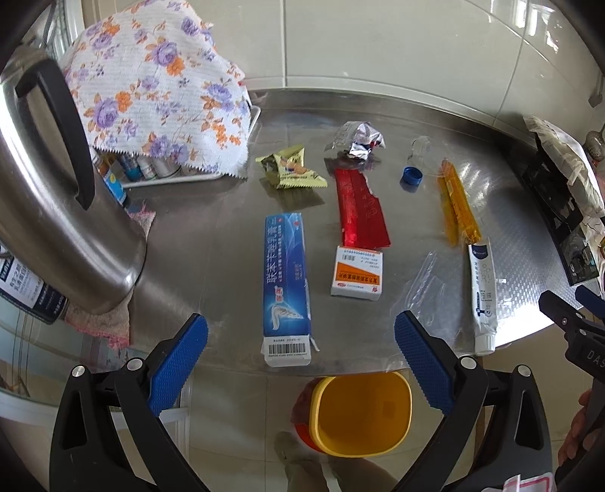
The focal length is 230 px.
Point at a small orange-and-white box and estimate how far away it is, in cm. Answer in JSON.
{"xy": [358, 268], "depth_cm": 23.3}
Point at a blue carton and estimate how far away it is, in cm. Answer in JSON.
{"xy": [286, 313], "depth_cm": 20.0}
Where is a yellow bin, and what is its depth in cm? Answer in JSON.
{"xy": [360, 416], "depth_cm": 53.2}
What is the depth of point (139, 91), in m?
0.237
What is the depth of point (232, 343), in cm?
21.0
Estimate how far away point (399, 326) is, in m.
0.102
